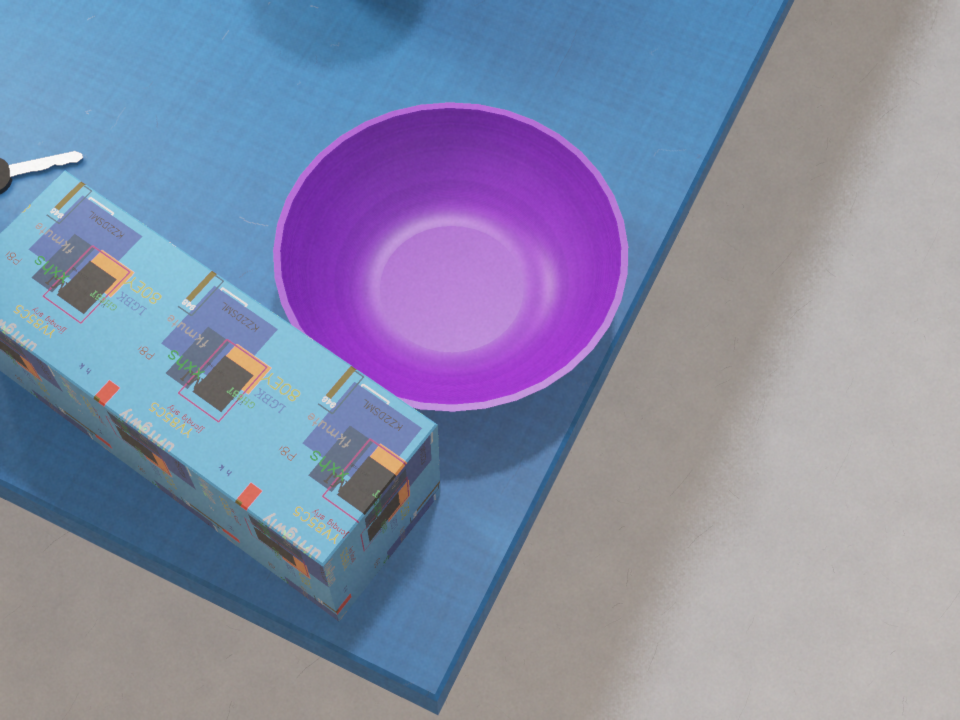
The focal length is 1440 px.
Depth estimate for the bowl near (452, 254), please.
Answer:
~65.9 cm
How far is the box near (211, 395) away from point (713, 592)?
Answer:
~85.7 cm
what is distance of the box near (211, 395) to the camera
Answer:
~54.8 cm
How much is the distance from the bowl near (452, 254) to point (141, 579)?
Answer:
~76.7 cm
